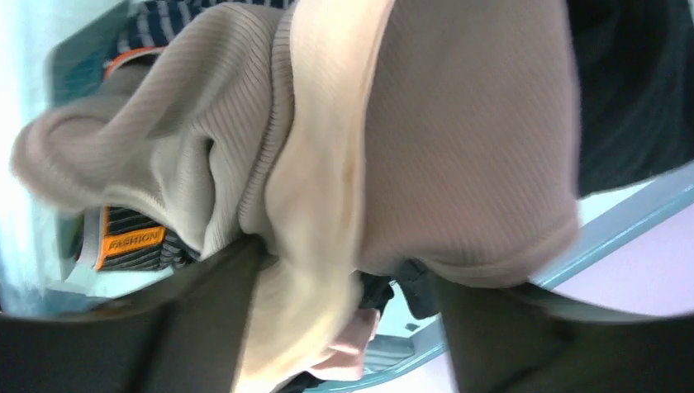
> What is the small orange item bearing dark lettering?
It is a label attached to a dark striped piece of fabric.
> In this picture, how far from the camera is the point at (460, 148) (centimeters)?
From the viewpoint of this photo, the point at (460, 148) is 8.0 cm away.
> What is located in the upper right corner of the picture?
A piece of black fabric
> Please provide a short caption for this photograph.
Gripper above assorted clothing in a container
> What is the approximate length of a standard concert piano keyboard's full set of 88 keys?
A full set of 88 piano keys is approximately 1.2 metres long.
